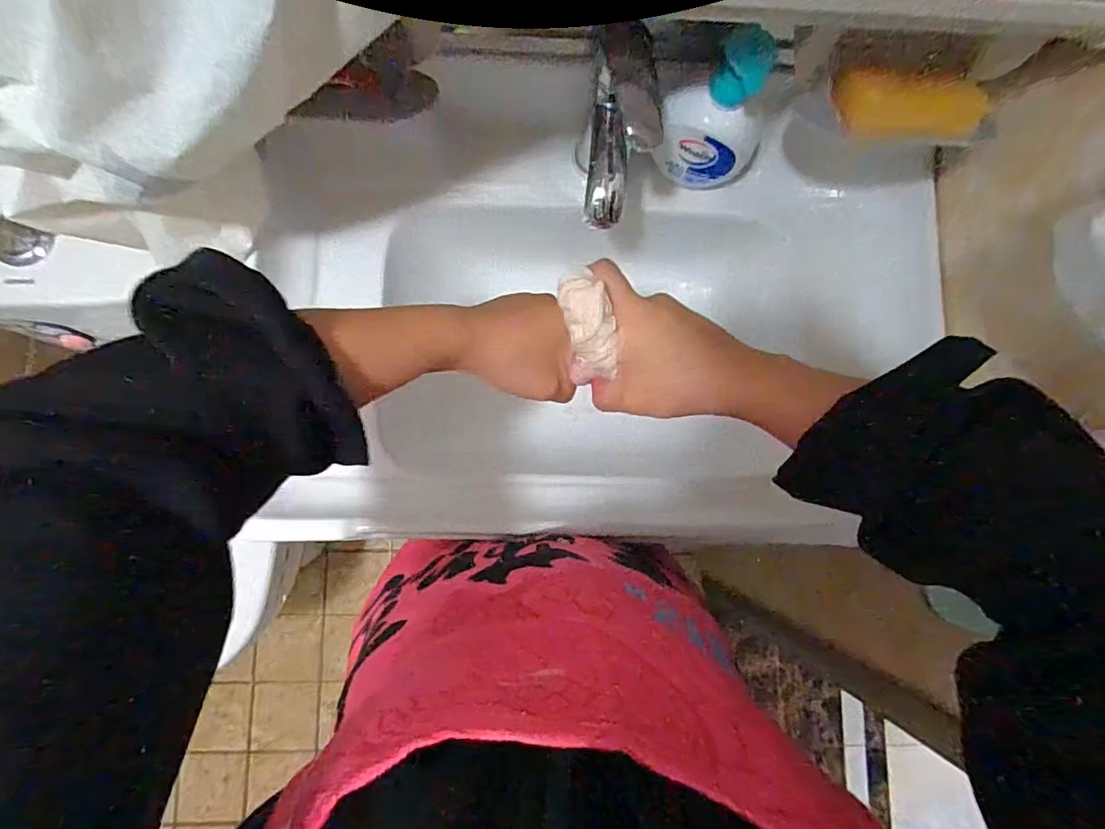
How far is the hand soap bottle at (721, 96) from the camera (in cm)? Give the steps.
Endpoints: (710, 23), (710, 188)
Physical size ≈ 15.7 cm
Size in pixels = 188 - 23 = 165 px
Focal length ≈ 540 px
Distance = focal length × physical size / size in pixels = 540 × 15.7 / 165 = 51.4 cm
